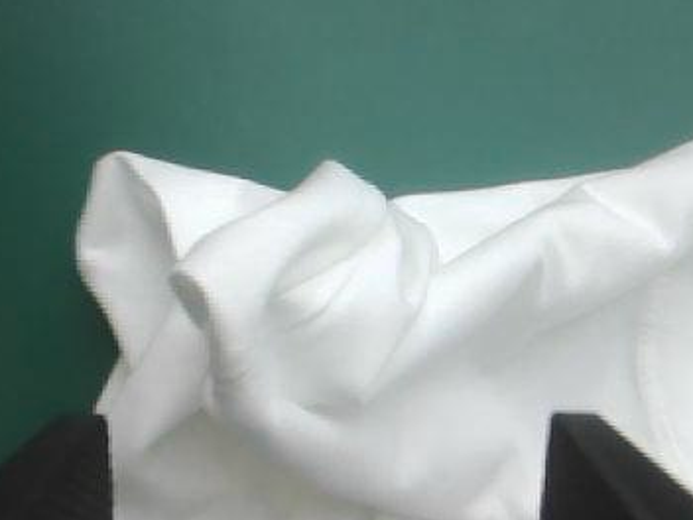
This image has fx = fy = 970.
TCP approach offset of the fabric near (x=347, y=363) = 11.1 centimetres
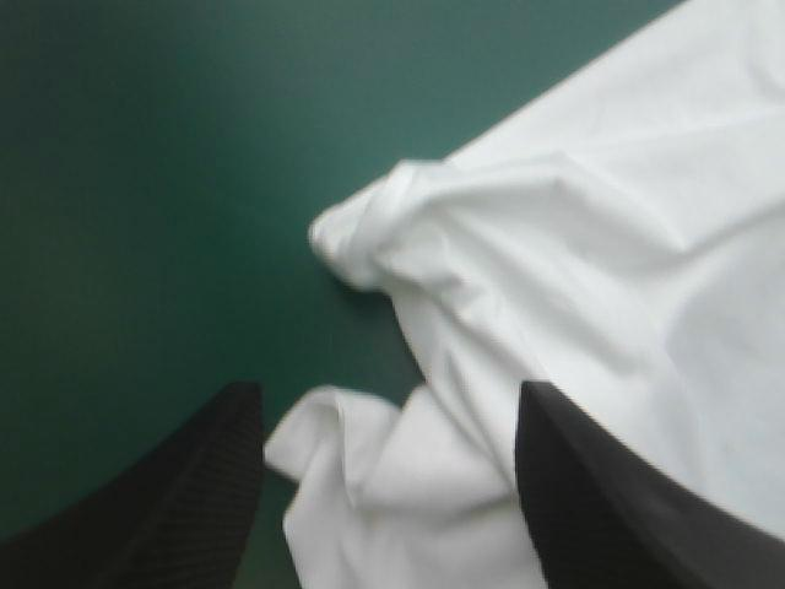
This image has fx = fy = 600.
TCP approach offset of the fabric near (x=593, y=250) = 15.9 centimetres
